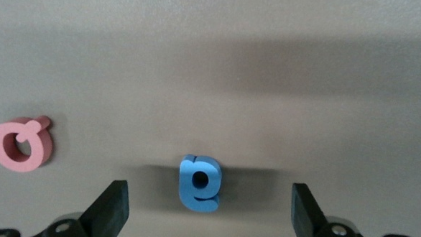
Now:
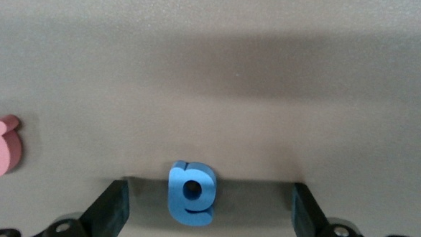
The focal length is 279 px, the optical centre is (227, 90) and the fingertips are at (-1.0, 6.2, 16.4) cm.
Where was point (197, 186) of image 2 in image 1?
[204, 176]
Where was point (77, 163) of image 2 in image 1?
[99, 157]
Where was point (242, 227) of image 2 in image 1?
[246, 212]
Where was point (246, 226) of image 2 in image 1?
[250, 211]
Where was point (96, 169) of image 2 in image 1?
[116, 162]
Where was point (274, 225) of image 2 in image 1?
[277, 210]
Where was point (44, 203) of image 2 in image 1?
[72, 193]
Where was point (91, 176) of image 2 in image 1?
[112, 168]
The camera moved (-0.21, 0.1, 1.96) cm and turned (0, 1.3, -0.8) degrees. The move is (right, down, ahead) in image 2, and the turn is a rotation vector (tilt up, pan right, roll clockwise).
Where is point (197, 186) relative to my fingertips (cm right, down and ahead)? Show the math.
Same point in image 1: (204, 176)
Lens distortion: small
With the camera's turn undone = (204, 176) rotated by (0, -1.3, 0.8) degrees = (196, 176)
Parallax in y = 176 - 186 = -10 px
Pixels from centre = 176 - 90 = 86 px
Depth = (focal length × move down - pixels from centre × move ahead) / parallax = (279 × 0.1 - 86 × 1.96) / (-10) = (27.9 - 168.56) / (-10) = -140.66 / (-10) = 14.1 cm
Right of the camera = (x - centre x) × depth / focal length = (197 - 227) × 14.1 / 279 = -1.5 cm
Down from the camera = (y - centre y) × depth / focal length = (186 - 90) × 14.1 / 279 = 4.9 cm
From the fingertips = (right, down, depth) - fingertips = (-1.5, 4.9, 14.1) - (-1.0, 6.2, 16.4) = (-0.5, -1.3, -2.3) cm
If I closed now, would that point be between the fingertips? maybe
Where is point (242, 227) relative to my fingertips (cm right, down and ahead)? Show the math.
Same point in image 1: (246, 212)
Lens distortion: small
With the camera's turn undone = (246, 212) rotated by (0, -1.3, 0.8) degrees = (238, 212)
Parallax in y = 212 - 227 = -15 px
Pixels from centre = 212 - 90 = 122 px
Depth = (focal length × move down - pixels from centre × move ahead) / parallax = (279 × 0.1 - 122 × 1.96) / (-15) = (27.9 - 239.12) / (-15) = -211.22 / (-15) = 14.1 cm
Right of the camera = (x - centre x) × depth / focal length = (242 - 227) × 14.1 / 279 = 0.8 cm
Down from the camera = (y - centre y) × depth / focal length = (227 - 90) × 14.1 / 279 = 6.9 cm
From the fingertips = (right, down, depth) - fingertips = (0.8, 6.9, 14.1) - (-1.0, 6.2, 16.4) = (1.8, 0.7, -2.3) cm
If I closed now, would that point be between the fingertips? yes
